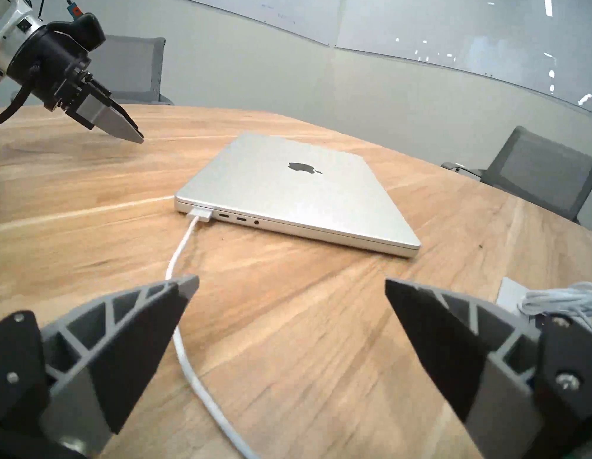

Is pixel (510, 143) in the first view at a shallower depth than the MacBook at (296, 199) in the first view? nope
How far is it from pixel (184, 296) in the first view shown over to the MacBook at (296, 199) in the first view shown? 19.3 cm
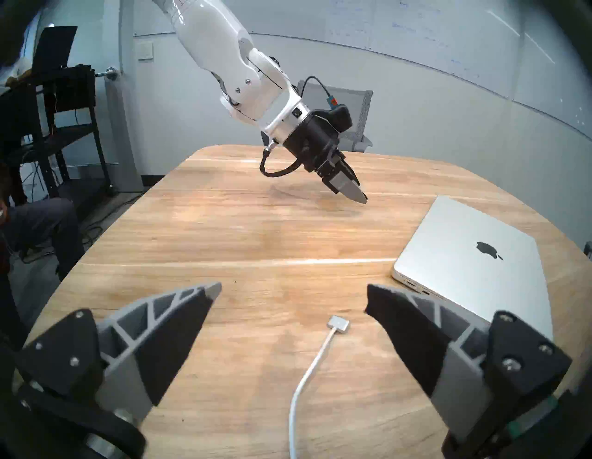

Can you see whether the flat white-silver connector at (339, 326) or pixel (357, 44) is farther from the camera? pixel (357, 44)
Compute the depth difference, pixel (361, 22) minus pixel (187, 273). 122.3 cm
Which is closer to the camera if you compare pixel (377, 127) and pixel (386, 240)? pixel (386, 240)
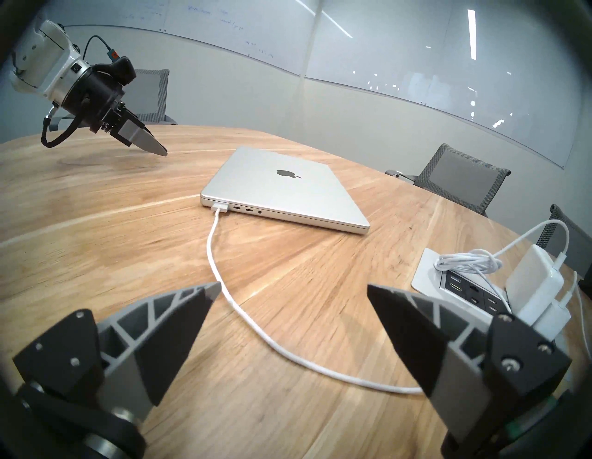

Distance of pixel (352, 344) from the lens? 15.2 cm
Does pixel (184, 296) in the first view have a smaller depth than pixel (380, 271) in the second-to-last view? yep
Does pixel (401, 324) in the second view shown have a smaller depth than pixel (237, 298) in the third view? yep
